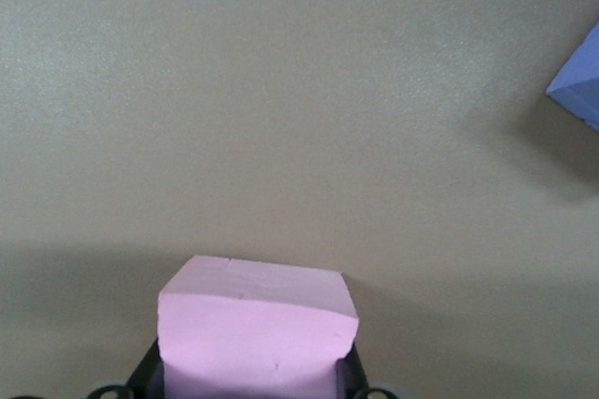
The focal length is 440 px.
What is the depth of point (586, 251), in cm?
18.4
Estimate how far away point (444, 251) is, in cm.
18.7
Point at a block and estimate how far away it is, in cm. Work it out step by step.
Position in the image: (254, 334)
Edge pixels: (163, 363), (334, 370)
Size in pixels = √((334 − 163)² + (370 − 363)²) = 171 px
True size ≈ 5.1 cm
Distance from the camera = focal length × true size ÷ size in pixels = 440 × 5.1 ÷ 171 = 13.1 cm
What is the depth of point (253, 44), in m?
0.183
